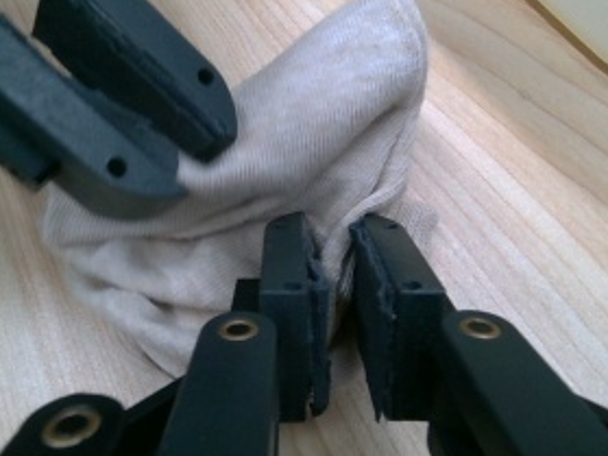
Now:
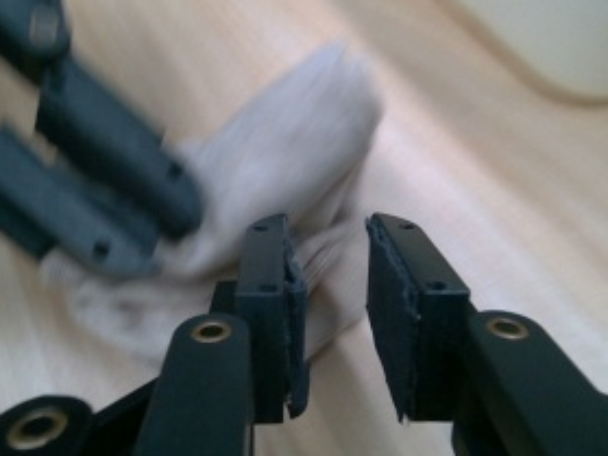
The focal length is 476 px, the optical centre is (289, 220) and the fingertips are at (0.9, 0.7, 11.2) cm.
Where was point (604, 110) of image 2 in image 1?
out of view
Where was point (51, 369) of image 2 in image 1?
[42, 350]
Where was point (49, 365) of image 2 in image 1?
[40, 345]
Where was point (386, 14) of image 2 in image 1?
out of view
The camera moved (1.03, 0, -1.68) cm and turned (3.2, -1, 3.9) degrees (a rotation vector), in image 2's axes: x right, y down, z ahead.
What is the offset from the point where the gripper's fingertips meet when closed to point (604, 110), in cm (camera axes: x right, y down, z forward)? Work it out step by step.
Match in image 1: out of view, so can't triangulate
Estimated depth ≈ 16.4 cm
Right of the camera = (x − centre x) × depth / focal length = (604 − 289) × 16.4 / 476 = 10.9 cm
Down from the camera = (y − centre y) × depth / focal length = (110 − 220) × 16.4 / 476 = -3.8 cm
From the fingertips = (right, down, depth) − fingertips = (10.9, -3.8, 16.4) − (0.9, 0.7, 11.2) = (10.0, -4.5, 5.2) cm
Would closing now pinch that exact spot? no
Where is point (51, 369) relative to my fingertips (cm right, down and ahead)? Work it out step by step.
Match in image 1: (42, 350)
Lens distortion: small
Corrected for the turn = (42, 350) rotated by (-3.2, 1, -3.9) degrees = (58, 394)
Shift in y = 394 − 369 = 25 px
Pixels from centre = 394 − 220 = 174 px
Depth = (focal length × move down − pixels from centre × move ahead) / shift = (476 × 0 − 174 × (-1.68)) / 25 = (0 − (-292.32)) / 25 = 292.32 / 25 = 11.7 cm
Right of the camera = (x − centre x) × depth / focal length = (51 − 289) × 11.7 / 476 = -5.8 cm
Down from the camera = (y − centre y) × depth / focal length = (369 − 220) × 11.7 / 476 = 3.7 cm
From the fingertips = (right, down, depth) − fingertips = (-5.8, 3.7, 11.7) − (0.9, 0.7, 11.2) = (-6.7, 3.0, 0.5) cm
Would closing now pinch that exact spot? no
